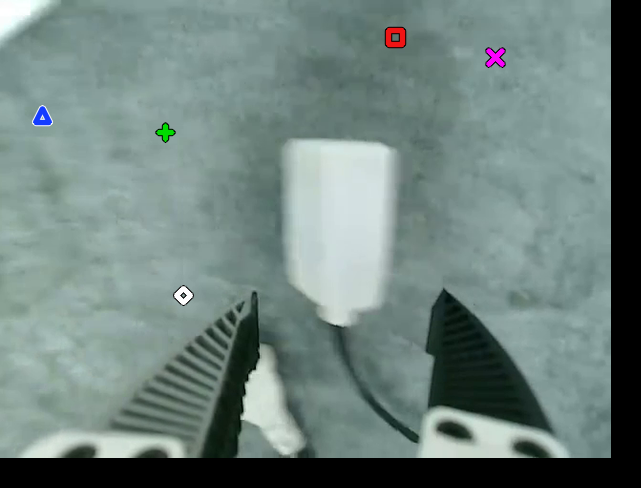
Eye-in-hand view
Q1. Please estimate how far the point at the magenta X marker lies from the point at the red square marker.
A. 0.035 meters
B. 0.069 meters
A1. A

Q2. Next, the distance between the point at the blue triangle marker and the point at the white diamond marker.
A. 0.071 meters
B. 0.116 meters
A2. A

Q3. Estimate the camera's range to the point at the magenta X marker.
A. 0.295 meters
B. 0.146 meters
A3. B

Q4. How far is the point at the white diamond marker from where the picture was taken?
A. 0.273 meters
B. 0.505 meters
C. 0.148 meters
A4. C

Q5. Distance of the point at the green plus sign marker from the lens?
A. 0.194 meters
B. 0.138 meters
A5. B

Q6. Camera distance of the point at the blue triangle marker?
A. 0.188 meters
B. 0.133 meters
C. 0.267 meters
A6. B

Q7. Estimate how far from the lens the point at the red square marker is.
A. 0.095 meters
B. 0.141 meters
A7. B

